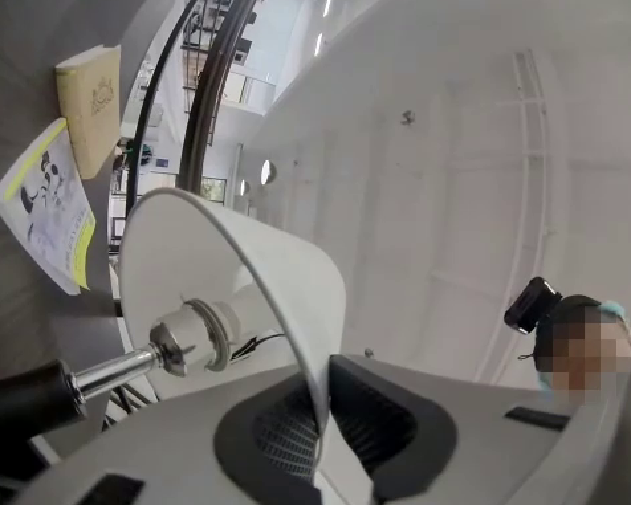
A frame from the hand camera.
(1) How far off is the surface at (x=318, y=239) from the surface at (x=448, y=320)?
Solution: ~2.56 metres
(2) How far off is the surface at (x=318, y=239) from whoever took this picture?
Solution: ~3.80 metres
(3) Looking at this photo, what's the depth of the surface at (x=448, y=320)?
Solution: ~1.89 metres
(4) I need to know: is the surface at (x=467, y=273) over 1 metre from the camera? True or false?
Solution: true
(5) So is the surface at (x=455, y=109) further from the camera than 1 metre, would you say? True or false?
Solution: true
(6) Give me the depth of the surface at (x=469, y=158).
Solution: ~1.67 metres
